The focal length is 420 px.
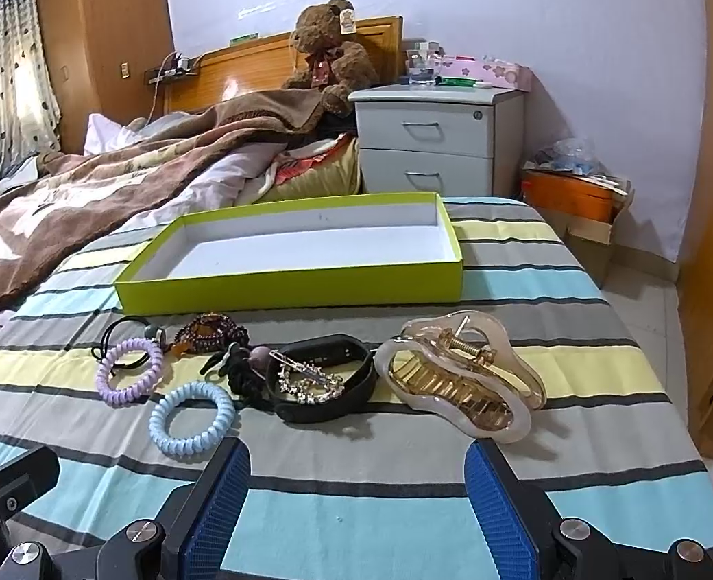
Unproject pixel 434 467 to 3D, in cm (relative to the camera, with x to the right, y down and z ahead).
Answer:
(3.7, 8.2, 18.3)

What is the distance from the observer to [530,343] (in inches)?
9.90

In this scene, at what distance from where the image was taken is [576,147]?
114.8 cm

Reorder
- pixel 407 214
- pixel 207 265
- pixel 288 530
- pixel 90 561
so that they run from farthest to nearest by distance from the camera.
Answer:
pixel 407 214 > pixel 207 265 > pixel 288 530 > pixel 90 561

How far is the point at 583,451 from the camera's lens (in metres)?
0.176

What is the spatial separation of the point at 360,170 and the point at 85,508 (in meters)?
1.137

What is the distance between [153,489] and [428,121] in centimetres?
103.5

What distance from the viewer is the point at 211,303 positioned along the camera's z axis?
1.017ft

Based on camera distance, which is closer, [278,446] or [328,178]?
[278,446]

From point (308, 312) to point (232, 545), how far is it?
0.178 meters

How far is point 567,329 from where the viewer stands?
25.9cm

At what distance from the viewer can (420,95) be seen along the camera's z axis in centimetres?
99.2

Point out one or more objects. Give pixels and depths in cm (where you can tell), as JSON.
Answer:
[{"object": "blue coil hair tie", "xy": [193, 419]}, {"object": "purple coil hair tie", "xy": [129, 368]}, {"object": "rhinestone clip", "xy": [320, 384], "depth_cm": 22.1}, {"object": "empty lime-green tray", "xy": [289, 292], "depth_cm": 30.1}, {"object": "brown bead bracelet", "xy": [210, 329]}]

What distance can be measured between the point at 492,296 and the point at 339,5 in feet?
4.112

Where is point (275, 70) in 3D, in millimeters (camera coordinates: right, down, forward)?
(-345, -970, 1651)

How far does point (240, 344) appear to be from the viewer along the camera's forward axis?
10.47 inches

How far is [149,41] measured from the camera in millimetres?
1869

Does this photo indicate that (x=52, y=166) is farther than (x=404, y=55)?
Yes
